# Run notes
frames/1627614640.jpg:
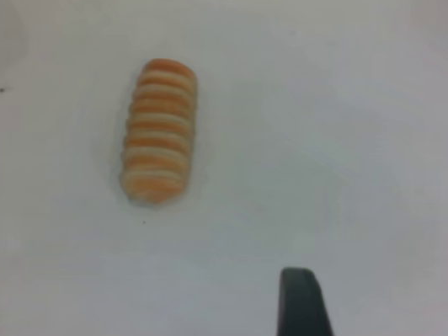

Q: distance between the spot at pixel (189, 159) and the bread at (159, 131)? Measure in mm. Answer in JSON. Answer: {"answer_mm": 37}
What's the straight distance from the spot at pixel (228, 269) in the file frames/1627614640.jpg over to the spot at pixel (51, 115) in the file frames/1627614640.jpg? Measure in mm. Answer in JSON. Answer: {"answer_mm": 222}
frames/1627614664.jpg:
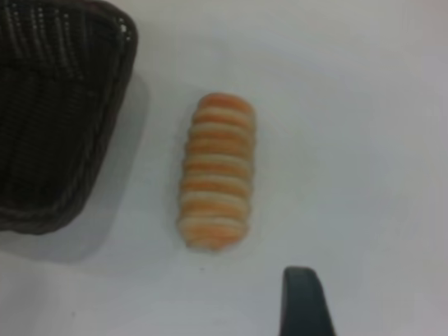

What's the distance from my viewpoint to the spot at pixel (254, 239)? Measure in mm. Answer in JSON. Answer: {"answer_mm": 439}
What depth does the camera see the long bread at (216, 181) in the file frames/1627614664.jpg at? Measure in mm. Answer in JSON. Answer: {"answer_mm": 416}
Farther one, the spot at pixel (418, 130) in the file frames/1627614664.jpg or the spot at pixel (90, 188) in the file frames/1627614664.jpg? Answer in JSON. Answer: {"answer": "spot at pixel (418, 130) in the file frames/1627614664.jpg"}
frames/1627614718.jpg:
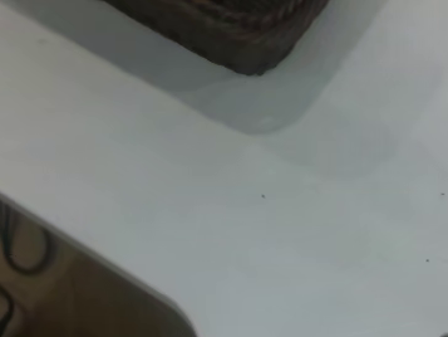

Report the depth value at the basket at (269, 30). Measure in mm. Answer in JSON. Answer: {"answer_mm": 405}
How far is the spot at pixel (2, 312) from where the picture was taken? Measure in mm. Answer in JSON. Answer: {"answer_mm": 1239}
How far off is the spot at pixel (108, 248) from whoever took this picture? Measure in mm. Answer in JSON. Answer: {"answer_mm": 449}
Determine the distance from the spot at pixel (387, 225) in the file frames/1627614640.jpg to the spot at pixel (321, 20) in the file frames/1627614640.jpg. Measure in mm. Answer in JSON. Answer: {"answer_mm": 247}
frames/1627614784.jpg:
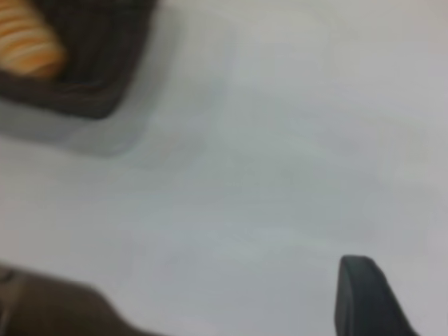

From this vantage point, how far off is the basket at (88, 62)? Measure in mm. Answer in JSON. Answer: {"answer_mm": 497}
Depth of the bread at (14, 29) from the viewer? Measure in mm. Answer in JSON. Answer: {"answer_mm": 443}
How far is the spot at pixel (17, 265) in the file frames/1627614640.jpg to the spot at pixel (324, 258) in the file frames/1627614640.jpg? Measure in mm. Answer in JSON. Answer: {"answer_mm": 269}
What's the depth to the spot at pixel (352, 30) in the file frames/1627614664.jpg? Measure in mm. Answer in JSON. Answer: {"answer_mm": 544}
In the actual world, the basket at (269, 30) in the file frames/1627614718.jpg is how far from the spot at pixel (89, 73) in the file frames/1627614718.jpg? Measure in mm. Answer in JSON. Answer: {"answer_mm": 153}
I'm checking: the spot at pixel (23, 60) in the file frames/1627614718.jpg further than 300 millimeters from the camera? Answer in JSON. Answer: {"answer": true}
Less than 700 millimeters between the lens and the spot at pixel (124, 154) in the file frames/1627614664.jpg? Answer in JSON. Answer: {"answer": true}
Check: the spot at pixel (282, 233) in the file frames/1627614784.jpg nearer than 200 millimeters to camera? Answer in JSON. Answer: {"answer": false}
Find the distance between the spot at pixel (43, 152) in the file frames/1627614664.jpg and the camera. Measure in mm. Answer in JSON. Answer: {"answer_mm": 437}
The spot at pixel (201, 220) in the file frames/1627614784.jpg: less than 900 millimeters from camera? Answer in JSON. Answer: {"answer": true}
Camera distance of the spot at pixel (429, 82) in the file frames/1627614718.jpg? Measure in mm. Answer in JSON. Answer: {"answer_mm": 499}
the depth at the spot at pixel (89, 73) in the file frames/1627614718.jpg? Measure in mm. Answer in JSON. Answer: {"answer_mm": 508}
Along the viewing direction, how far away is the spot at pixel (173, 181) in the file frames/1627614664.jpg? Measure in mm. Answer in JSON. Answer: {"answer_mm": 454}
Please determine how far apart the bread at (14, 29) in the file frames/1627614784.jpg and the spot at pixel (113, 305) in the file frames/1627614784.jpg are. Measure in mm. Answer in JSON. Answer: {"answer_mm": 263}
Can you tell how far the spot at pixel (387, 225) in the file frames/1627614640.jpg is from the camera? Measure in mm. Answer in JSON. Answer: {"answer_mm": 500}
